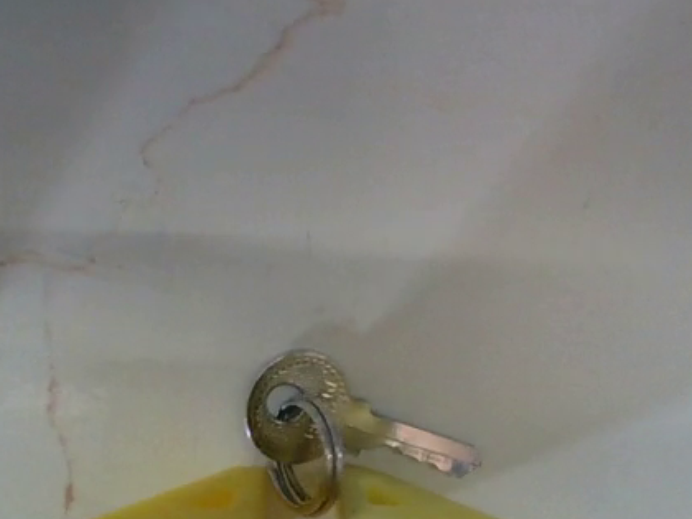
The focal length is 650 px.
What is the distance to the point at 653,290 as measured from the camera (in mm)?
91

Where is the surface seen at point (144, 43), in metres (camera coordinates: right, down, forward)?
(-0.024, -0.026, 0.075)

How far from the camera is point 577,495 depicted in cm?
9.8

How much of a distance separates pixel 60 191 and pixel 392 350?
0.157 feet

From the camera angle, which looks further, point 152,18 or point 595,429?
point 595,429

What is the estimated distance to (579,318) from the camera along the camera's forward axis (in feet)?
0.30

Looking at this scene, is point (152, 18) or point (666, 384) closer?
point (152, 18)

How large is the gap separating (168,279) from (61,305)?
0.048 feet

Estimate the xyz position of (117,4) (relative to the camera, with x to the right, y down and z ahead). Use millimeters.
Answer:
(-27, -30, 73)

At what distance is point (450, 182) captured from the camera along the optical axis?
0.274 ft

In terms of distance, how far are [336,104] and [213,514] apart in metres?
0.05

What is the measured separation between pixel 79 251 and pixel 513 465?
0.07 metres

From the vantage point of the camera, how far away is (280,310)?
0.280ft

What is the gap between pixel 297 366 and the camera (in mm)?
87

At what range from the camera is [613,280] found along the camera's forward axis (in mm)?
90

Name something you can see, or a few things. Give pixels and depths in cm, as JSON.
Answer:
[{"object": "key", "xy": [346, 422], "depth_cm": 9.0}, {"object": "pale table", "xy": [458, 116], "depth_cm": 8.1}]

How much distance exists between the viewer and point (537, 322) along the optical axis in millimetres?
90
